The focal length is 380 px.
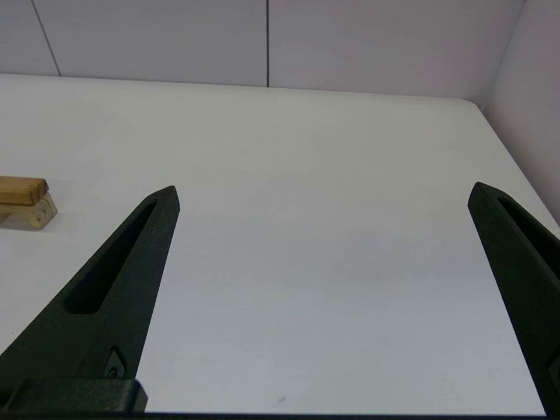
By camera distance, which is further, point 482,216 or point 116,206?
point 116,206

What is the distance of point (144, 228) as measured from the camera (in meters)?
0.100

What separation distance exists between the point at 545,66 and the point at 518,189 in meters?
0.192

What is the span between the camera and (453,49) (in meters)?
0.644

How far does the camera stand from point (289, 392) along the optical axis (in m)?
0.297

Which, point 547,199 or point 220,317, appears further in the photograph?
point 547,199

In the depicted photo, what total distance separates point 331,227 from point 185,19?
18.17 inches

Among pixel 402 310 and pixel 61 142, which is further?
pixel 61 142

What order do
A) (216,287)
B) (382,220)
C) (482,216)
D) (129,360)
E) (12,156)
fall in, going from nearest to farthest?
(129,360)
(482,216)
(216,287)
(382,220)
(12,156)

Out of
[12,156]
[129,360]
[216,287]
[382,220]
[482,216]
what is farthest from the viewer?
[12,156]

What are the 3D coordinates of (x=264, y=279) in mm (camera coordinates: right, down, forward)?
(-16, 70, 383)

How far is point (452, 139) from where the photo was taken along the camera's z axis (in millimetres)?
600

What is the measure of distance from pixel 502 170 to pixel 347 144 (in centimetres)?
22.7

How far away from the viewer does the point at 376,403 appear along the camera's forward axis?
29.1cm

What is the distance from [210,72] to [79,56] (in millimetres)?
245

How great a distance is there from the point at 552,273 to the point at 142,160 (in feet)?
1.736

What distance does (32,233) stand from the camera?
427 millimetres

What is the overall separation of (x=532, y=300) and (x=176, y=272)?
0.347 metres

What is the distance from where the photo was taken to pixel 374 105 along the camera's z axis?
26.97 inches

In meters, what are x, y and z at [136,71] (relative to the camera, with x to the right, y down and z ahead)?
(-0.271, -0.262, 0.716)

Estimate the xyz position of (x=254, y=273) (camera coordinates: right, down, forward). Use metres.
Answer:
(-0.026, 0.066, 0.388)

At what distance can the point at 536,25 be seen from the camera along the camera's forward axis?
0.560 m

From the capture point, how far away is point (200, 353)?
32.2 cm
